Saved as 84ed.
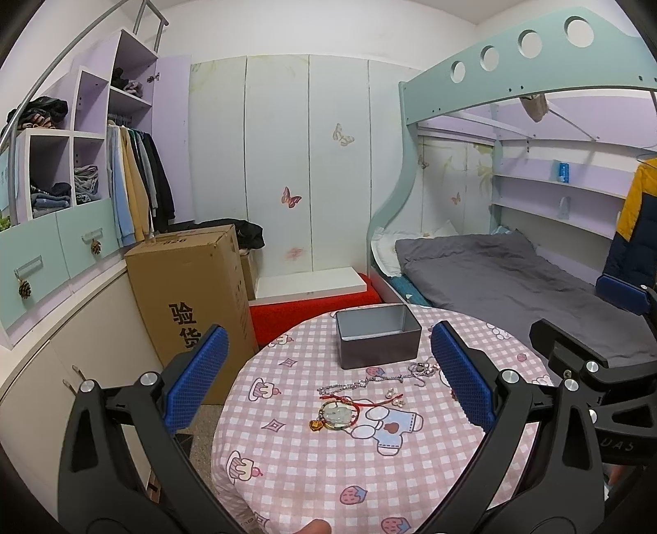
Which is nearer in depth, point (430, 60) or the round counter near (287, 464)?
round counter near (287, 464)
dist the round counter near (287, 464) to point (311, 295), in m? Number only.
1.17
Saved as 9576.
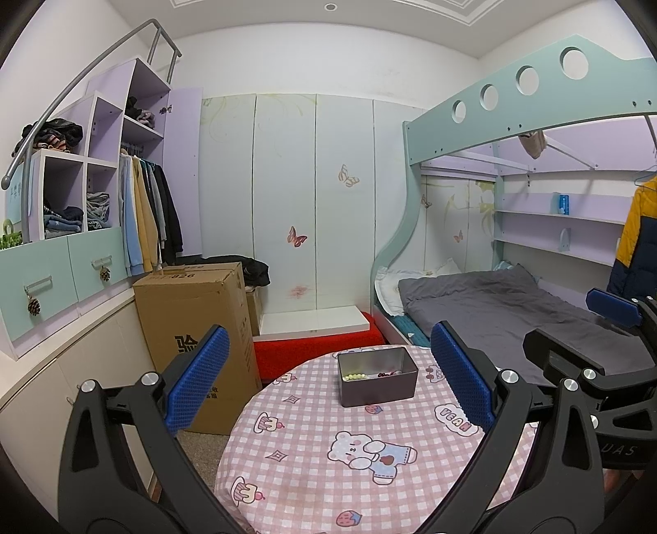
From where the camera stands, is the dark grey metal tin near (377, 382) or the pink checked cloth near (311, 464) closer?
pink checked cloth
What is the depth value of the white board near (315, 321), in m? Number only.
1.50
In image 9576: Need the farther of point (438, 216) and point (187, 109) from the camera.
point (438, 216)
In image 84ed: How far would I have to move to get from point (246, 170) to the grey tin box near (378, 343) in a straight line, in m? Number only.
1.35
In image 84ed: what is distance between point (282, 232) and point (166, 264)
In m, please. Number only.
0.86
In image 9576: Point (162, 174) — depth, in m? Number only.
1.18
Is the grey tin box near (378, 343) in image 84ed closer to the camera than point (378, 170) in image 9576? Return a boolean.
true
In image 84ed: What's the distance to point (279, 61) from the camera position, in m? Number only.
1.24
